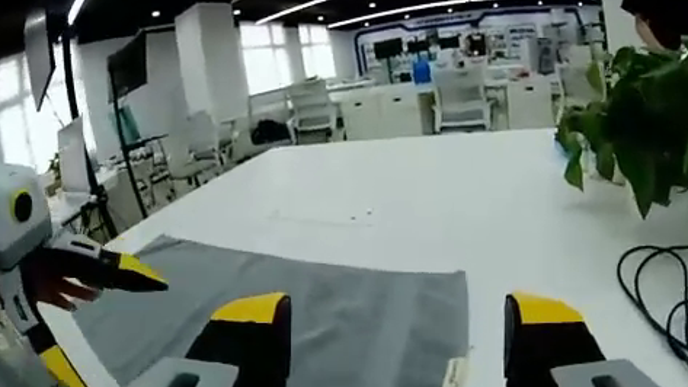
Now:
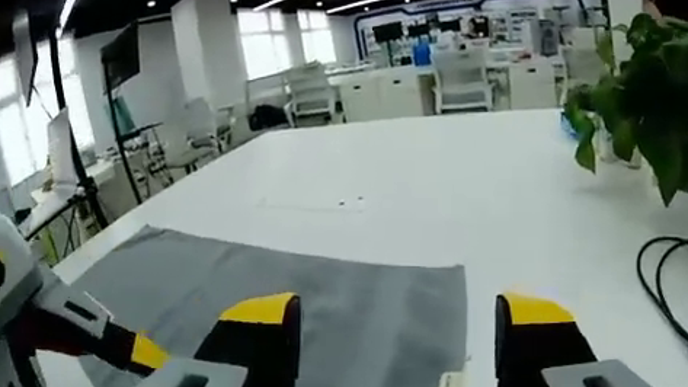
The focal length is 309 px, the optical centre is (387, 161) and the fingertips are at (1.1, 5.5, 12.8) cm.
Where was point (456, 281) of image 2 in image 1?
[458, 285]
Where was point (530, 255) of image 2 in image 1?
[523, 262]
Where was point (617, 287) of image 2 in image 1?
[599, 289]
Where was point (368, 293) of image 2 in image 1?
[382, 296]
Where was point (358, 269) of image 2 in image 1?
[372, 276]
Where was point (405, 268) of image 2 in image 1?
[413, 274]
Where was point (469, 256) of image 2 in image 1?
[469, 264]
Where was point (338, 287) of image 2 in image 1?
[355, 292]
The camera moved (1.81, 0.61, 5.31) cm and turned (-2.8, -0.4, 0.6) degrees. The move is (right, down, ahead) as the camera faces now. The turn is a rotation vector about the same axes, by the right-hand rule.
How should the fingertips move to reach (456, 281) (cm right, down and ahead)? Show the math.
Same point in image 1: (458, 285)
Lens distortion: too large to triangulate
Estimated depth ~ 31.7 cm
Right of the camera ~ 7.5 cm
Down from the camera ~ 13.4 cm
Offset = (right, down, depth) - fingertips = (7.5, 13.4, 31.7) - (1.1, 5.5, 12.8) = (6.4, 7.9, 18.9) cm
Is that point where the fingertips would close? no
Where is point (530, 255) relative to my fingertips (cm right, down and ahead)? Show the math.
Same point in image 1: (523, 262)
Lens distortion: too large to triangulate
Estimated depth ~ 32.8 cm
Right of the camera ~ 17.0 cm
Down from the camera ~ 11.2 cm
Offset = (right, down, depth) - fingertips = (17.0, 11.2, 32.8) - (1.1, 5.5, 12.8) = (15.9, 5.7, 20.0) cm
Is that point where the fingertips would close? no
